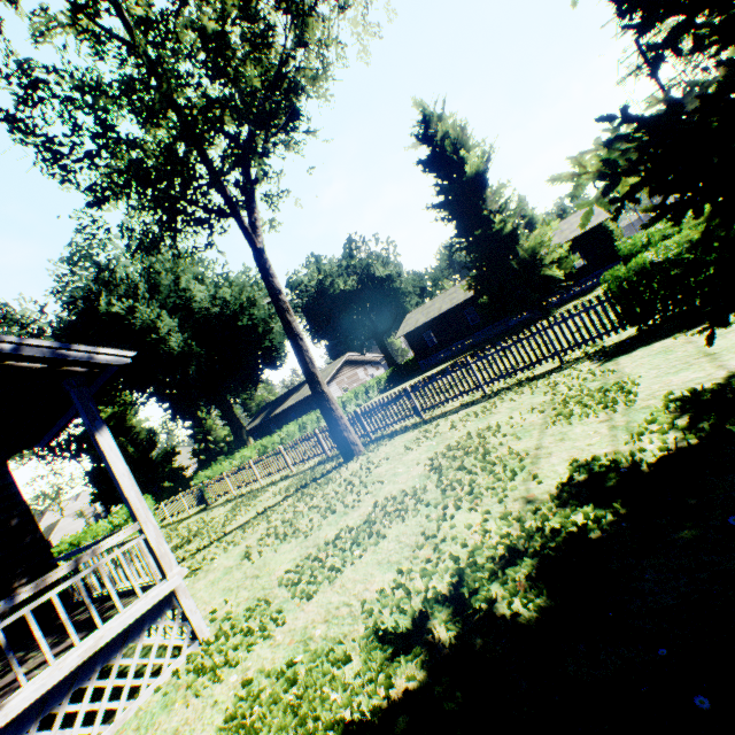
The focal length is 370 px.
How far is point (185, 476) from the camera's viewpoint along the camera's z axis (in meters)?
53.9

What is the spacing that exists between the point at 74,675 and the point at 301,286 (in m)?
54.5

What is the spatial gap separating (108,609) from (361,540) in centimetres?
432

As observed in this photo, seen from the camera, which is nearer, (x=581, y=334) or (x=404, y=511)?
(x=404, y=511)

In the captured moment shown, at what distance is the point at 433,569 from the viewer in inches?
166

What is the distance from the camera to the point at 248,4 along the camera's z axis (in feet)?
38.9

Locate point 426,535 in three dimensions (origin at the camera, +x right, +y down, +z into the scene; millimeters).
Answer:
(815, 2318, 5062)

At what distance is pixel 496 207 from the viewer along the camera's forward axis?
30609 millimetres

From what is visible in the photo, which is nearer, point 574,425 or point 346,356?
point 574,425

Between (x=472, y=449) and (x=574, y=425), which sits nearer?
(x=574, y=425)

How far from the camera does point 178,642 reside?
5.35 meters

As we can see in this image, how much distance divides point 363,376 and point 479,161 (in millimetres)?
24875

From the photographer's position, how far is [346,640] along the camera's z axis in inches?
155

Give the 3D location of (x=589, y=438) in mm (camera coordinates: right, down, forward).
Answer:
(3333, 1059, 5512)

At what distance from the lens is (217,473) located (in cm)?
2192

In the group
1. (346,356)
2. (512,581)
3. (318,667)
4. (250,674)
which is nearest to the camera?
(512,581)

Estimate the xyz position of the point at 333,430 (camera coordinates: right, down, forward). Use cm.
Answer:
(-121, 224, 1315)

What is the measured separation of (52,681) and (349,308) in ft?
159

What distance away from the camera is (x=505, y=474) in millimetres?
5684

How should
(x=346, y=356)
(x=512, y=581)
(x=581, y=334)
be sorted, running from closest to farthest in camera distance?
(x=512, y=581), (x=581, y=334), (x=346, y=356)

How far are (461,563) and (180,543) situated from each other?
45.4 ft

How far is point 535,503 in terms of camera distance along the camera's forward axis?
457 centimetres

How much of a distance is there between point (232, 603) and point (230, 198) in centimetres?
1226
